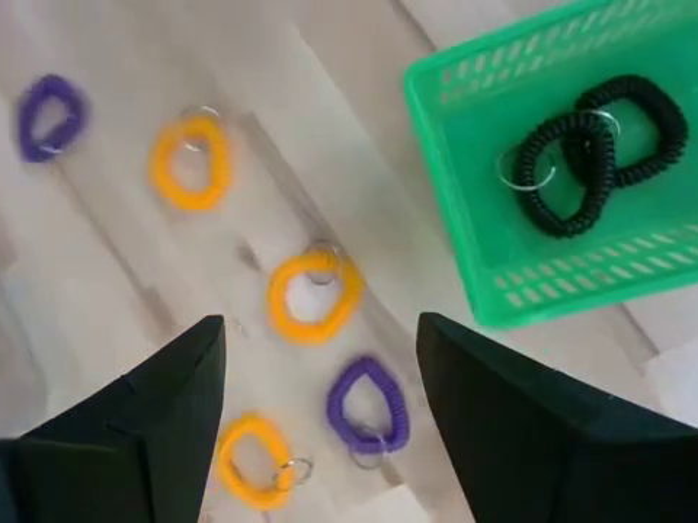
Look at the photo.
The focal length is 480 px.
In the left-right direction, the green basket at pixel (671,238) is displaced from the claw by 0.161m right.
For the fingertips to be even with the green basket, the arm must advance 0.103m.
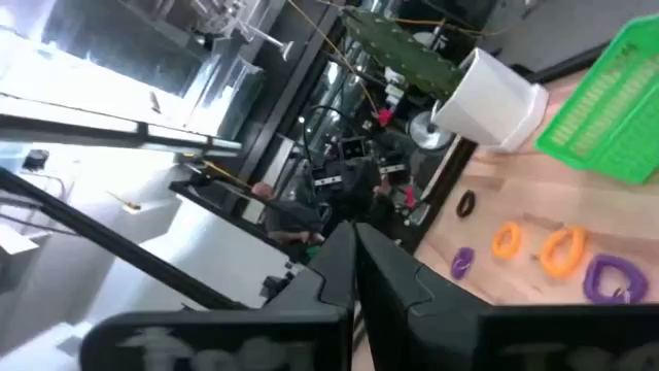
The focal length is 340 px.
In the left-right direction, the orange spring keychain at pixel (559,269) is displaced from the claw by 0.222m right.
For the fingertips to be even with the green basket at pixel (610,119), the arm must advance 0.270m.
